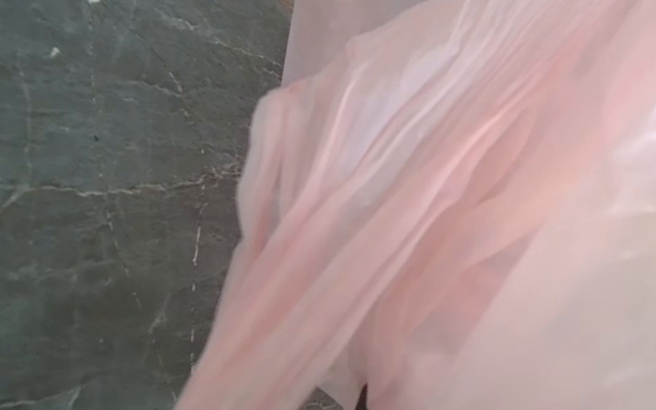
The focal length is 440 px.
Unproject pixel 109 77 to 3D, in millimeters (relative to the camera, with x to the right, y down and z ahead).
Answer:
(-53, -30, 117)

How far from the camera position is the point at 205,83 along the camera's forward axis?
0.418ft

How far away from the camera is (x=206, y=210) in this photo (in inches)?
4.98

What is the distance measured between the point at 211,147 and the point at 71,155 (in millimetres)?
32

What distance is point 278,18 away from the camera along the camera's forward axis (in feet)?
0.450

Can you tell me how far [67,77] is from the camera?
0.373ft

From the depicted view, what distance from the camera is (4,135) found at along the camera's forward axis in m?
0.108

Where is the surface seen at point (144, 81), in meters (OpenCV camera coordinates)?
(-0.047, -0.031, 0.121)

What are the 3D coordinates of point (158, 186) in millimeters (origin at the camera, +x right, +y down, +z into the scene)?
(-42, -5, 121)

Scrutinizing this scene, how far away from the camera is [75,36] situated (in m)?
0.114

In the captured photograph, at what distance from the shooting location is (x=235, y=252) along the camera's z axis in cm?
12.9

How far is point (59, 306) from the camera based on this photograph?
4.41 inches

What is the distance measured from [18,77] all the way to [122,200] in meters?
0.034

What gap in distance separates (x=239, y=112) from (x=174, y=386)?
6.9 centimetres

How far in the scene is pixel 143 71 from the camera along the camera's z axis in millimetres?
121
